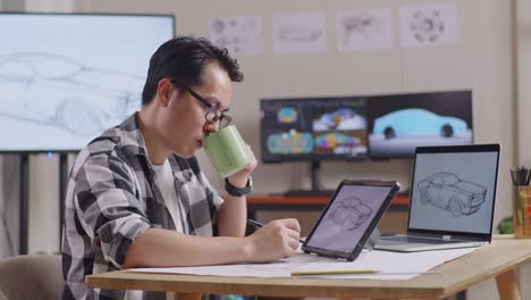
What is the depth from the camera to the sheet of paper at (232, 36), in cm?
624.3
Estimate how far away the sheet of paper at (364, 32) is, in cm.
606.3
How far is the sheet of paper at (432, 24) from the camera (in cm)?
597.5
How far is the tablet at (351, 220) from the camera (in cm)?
270.4
